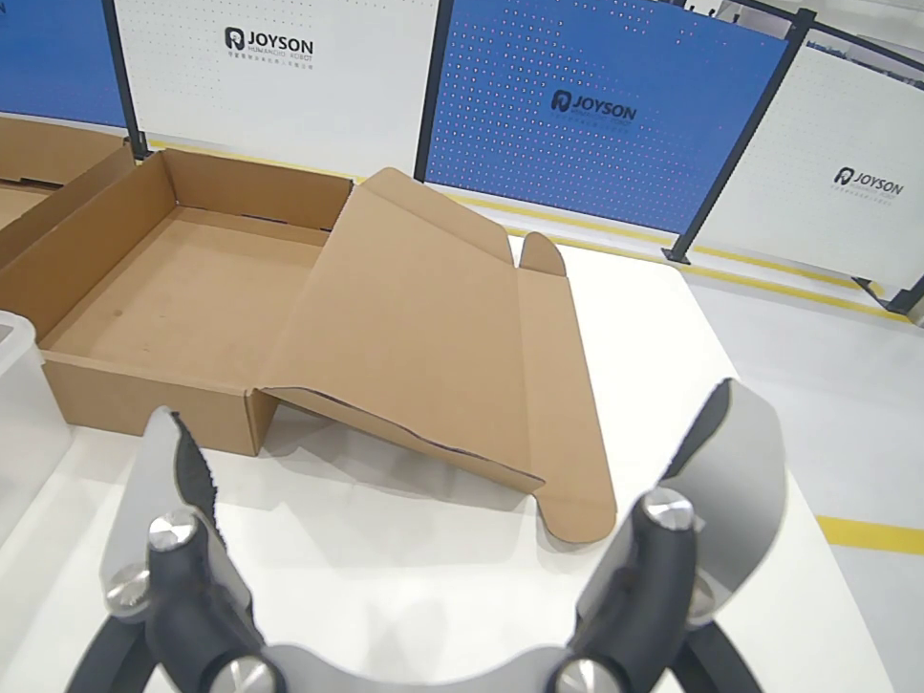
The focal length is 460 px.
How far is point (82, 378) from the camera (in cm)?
27.5
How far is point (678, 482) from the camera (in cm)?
8.5
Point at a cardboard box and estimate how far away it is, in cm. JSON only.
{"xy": [211, 289], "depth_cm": 43.1}
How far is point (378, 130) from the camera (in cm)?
224.1
